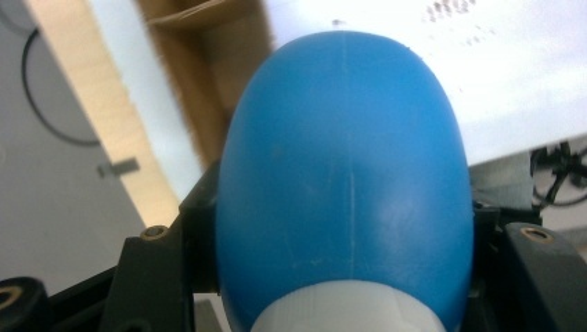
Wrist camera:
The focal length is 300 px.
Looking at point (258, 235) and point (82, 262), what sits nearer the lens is point (258, 235).
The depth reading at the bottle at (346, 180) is 0.061 m.
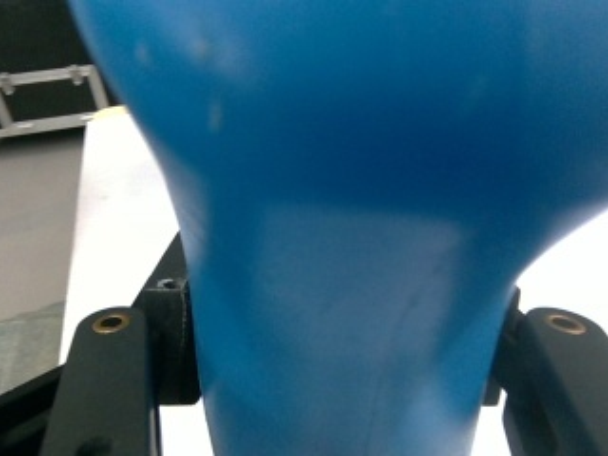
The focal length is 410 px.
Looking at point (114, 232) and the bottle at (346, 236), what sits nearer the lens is the bottle at (346, 236).
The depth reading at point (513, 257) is 0.056 m.
